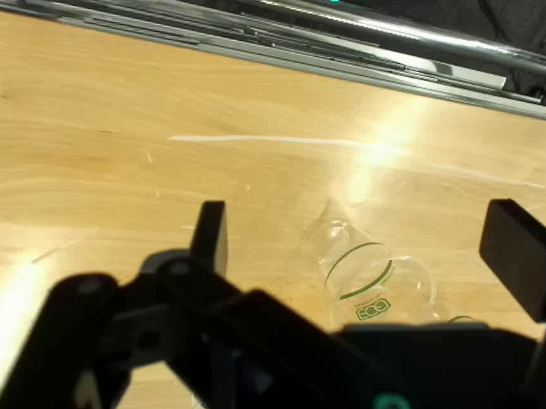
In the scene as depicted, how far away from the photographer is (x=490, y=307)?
60.2 cm

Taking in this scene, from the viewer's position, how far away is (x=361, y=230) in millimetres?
504

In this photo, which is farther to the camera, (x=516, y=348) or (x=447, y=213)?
(x=447, y=213)

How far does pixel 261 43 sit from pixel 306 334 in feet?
1.216

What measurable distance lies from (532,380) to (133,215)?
38.9cm

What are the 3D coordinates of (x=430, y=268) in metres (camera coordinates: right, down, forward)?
(0.186, 0.075, 0.550)

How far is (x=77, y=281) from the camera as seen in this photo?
0.104 meters

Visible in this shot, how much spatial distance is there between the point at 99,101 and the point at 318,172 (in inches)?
8.17

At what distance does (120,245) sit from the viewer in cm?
43.1

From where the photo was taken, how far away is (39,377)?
81 mm

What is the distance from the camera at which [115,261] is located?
43.6 centimetres

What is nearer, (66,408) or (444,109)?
(66,408)

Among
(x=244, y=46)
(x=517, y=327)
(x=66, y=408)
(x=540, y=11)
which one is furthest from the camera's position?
(x=540, y=11)

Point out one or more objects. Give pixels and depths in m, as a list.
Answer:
- tabletop [92,160]: 0.395 m

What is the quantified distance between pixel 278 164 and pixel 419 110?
0.503 ft

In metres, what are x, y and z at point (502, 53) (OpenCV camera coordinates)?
(0.241, -0.159, 0.488)

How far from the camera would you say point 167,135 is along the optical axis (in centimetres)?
40.4

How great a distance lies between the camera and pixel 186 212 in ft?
1.432
